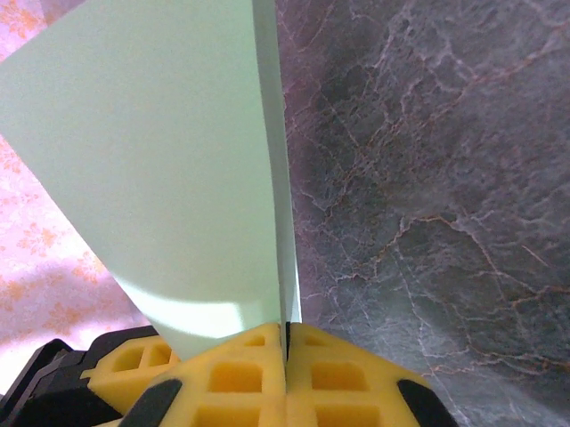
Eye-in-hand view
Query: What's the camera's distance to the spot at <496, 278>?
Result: 7.6 cm or so.
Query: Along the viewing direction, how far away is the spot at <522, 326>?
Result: The camera is 7.4 cm from the spot at <522, 326>.
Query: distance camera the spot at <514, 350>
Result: Somewhere near 7.7 cm.
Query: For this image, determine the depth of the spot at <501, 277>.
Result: Looks like 7.5 cm.
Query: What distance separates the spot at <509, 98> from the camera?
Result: The spot at <509, 98> sits about 6.5 cm away.
